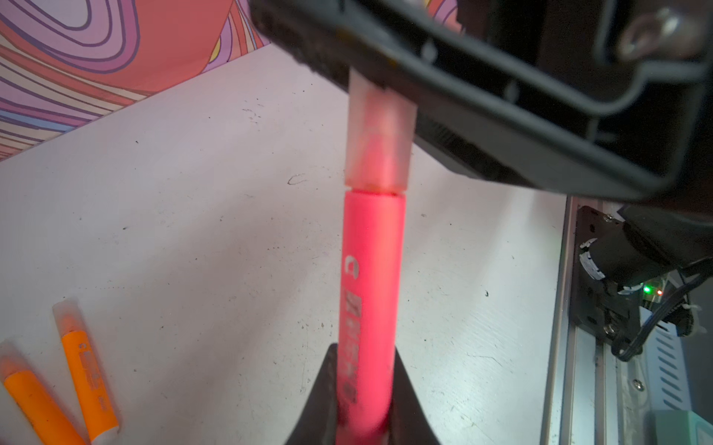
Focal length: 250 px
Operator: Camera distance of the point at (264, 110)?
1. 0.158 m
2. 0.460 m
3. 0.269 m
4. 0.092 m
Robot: 2. 0.460 m
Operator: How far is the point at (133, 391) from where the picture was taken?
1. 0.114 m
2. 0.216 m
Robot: 2. 0.216 m
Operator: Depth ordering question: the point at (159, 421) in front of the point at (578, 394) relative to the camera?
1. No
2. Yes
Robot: 2. Yes
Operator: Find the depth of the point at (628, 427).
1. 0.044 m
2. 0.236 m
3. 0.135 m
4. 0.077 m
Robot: 2. 0.236 m
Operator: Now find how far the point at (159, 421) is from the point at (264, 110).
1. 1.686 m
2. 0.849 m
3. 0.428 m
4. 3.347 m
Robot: 3. 0.428 m
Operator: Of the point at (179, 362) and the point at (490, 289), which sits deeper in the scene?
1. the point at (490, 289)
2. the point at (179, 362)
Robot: 1. the point at (490, 289)
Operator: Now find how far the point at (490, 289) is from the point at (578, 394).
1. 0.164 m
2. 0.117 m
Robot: 2. 0.117 m
